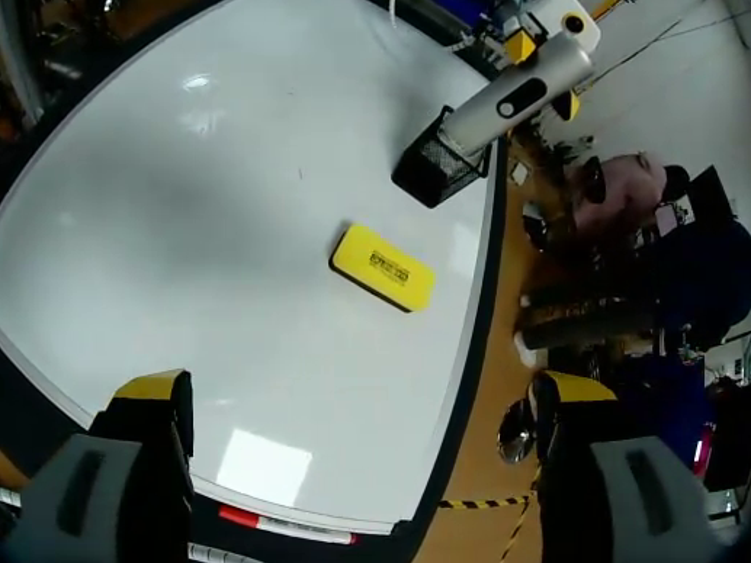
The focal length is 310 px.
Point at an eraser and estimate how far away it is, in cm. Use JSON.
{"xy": [382, 267], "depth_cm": 30.6}
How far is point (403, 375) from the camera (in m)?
0.303
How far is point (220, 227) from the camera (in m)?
0.274
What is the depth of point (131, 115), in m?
0.259
